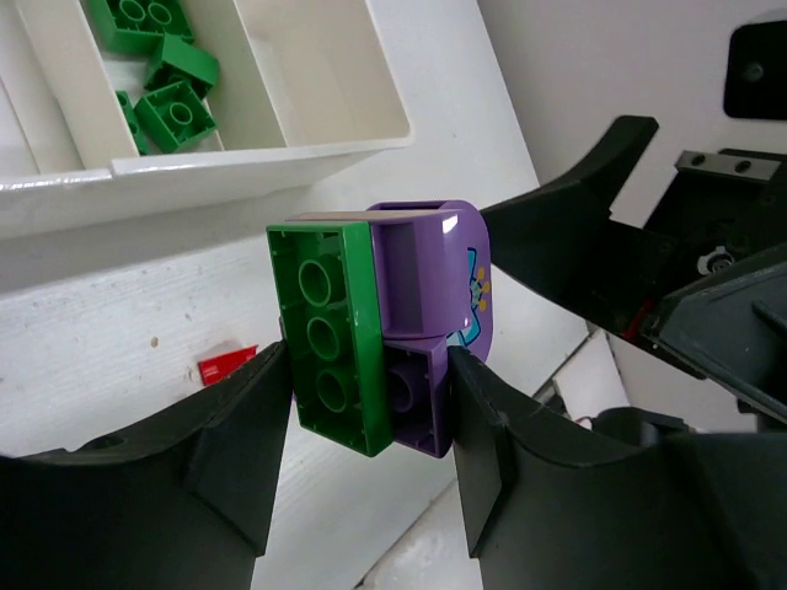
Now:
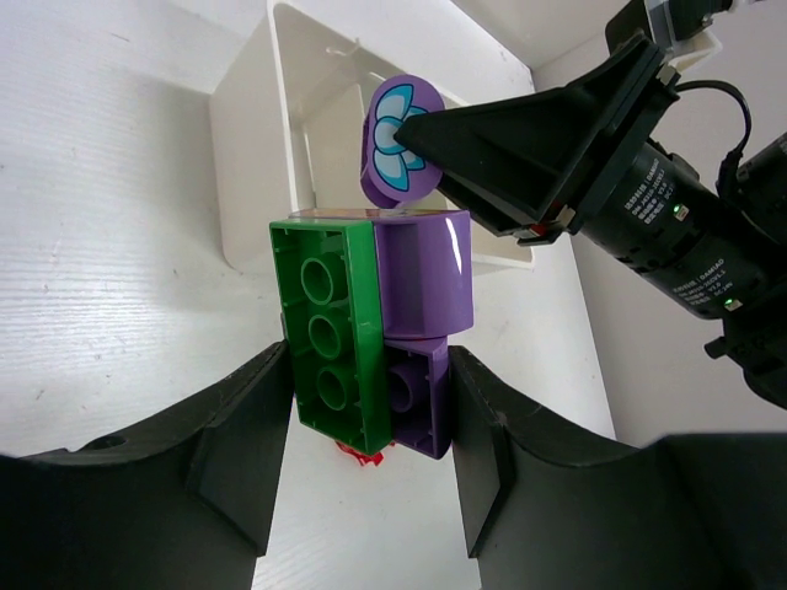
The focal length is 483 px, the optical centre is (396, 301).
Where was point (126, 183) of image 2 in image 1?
out of view
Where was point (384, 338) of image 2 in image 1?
moved
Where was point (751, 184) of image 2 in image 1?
moved
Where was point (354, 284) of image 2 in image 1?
moved
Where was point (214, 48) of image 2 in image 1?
out of view
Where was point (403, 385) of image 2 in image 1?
moved
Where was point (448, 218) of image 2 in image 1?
moved
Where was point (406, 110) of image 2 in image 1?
out of view
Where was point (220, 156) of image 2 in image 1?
out of view
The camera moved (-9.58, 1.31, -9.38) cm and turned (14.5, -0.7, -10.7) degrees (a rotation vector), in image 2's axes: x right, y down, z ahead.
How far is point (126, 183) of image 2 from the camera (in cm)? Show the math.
Match in image 1: out of view, so can't triangulate
Depth by eye ≈ 26.9 cm
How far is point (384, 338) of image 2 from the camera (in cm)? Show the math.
Match in image 1: it moved, so can't triangulate
Depth by eye ≈ 12.7 cm
